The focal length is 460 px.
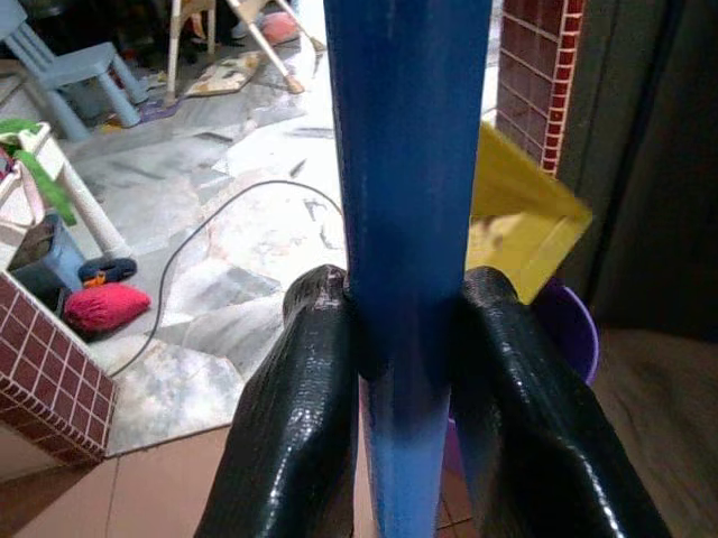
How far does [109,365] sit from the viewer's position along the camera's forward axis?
3.580ft

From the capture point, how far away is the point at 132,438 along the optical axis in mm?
940

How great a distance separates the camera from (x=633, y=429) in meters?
0.80

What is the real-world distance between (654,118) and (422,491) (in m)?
0.69

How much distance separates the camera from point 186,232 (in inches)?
56.01

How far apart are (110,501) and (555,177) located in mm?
979

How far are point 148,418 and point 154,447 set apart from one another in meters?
0.07

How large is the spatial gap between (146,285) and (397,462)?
1.32 m

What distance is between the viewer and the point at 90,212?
4.109 ft

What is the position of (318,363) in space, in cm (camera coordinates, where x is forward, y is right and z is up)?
(6.4, -0.5, -1.4)

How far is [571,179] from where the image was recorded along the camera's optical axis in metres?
0.72

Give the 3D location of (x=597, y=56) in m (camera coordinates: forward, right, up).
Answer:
(0.579, 0.307, 0.263)

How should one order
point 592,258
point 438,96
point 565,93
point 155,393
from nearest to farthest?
point 438,96 < point 565,93 < point 592,258 < point 155,393

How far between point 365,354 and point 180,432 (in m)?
0.97

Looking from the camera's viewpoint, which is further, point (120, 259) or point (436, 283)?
point (120, 259)

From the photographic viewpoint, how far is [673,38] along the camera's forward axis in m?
0.56

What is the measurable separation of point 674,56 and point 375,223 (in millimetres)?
680

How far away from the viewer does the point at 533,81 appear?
64.8 cm

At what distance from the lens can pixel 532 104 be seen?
2.195 ft

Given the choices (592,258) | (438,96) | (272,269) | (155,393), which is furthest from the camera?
(272,269)

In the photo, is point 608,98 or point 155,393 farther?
point 155,393

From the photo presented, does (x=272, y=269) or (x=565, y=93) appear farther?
(x=272, y=269)

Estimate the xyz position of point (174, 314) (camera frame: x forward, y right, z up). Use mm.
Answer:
(1175, -470, -133)
